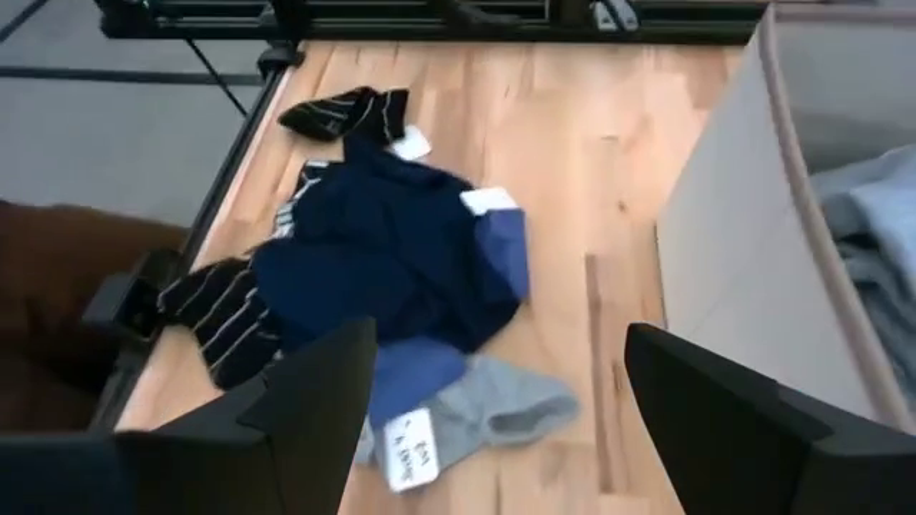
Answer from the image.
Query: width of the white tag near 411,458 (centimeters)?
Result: 3.5 cm
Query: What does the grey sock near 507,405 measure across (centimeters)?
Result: 6.5 cm
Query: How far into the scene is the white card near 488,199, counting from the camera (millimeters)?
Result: 449 mm
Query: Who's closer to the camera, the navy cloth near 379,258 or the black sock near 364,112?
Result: the navy cloth
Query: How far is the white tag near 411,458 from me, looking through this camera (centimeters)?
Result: 31.7 cm
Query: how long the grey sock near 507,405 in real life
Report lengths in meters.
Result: 0.096 m
